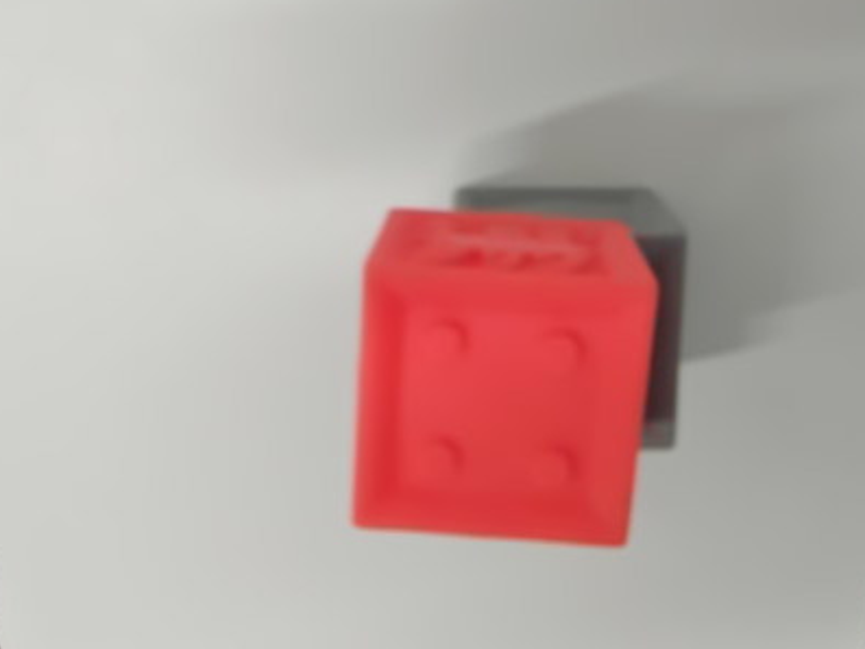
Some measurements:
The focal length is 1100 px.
Give me the width of the red cube, please. Roughly is fine.
5 cm
What's the depth to the red cube? Roughly is fine.
20 cm
